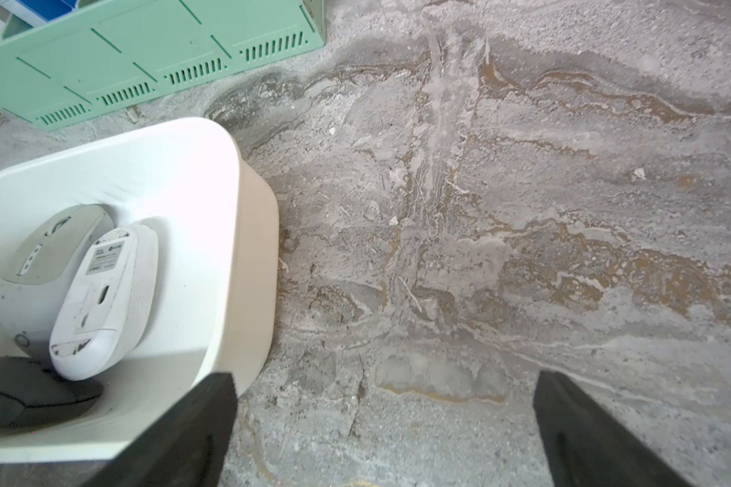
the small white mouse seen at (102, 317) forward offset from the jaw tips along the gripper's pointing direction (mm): 98
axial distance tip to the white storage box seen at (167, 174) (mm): 177
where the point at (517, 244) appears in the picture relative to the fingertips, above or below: above
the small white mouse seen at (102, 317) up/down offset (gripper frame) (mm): 74 down
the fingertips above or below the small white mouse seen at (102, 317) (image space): below
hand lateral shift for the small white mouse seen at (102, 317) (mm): 182 left
